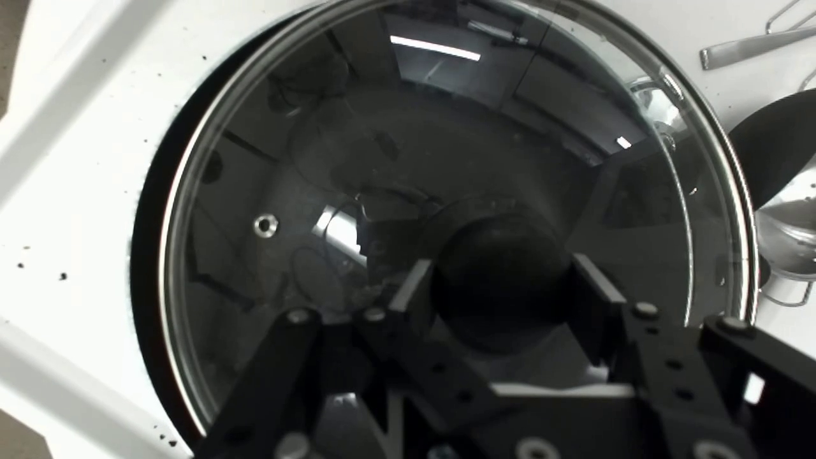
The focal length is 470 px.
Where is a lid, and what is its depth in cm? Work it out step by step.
Location: (480, 136)
Endpoints: (163, 228), (734, 161)
Size in the image = sqrt((734 - 163)**2 + (228 - 161)**2) = 575 px
Actual size ~ 25.1 cm
Distance from the camera = focal length * actual size / size in the image = 470 * 25.1 / 575 = 20.5 cm
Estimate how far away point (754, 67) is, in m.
0.340
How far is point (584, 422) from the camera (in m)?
0.085
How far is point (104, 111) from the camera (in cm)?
28.7
